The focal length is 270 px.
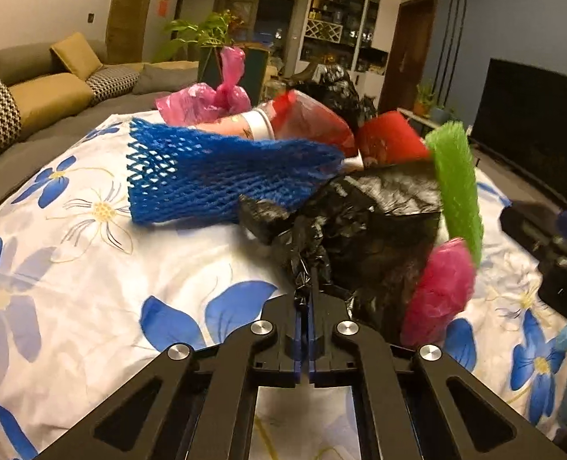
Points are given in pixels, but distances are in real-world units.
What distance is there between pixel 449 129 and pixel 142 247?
0.23 meters

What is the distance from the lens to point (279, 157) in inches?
7.34

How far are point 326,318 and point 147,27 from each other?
381.7 cm

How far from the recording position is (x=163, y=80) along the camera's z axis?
1.62 meters

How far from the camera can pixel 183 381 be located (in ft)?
0.21

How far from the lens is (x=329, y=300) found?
104 mm

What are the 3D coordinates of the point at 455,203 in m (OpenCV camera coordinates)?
(0.126, -0.018, 0.165)

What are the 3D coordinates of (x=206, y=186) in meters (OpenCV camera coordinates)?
(-0.054, -0.030, 0.180)

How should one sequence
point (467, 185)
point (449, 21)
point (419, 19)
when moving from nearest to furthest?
point (467, 185) < point (449, 21) < point (419, 19)

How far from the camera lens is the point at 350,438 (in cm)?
8.9

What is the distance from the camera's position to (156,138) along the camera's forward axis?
0.514 feet

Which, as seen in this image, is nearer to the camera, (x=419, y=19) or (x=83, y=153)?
(x=83, y=153)

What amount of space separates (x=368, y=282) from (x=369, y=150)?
0.434 ft

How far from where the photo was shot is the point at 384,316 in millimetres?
128

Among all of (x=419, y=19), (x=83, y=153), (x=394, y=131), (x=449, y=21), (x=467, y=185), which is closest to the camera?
(x=467, y=185)

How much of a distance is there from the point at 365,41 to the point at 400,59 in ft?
3.00

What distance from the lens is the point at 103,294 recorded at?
12.1cm

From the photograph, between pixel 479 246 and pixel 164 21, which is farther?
pixel 164 21

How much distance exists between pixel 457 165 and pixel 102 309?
0.24m

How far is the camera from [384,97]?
12.281 feet

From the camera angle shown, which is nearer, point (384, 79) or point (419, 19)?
point (419, 19)

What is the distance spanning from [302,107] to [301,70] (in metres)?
4.82

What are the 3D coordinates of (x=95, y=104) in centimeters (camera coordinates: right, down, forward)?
(-122.2, -75.9, 123.8)
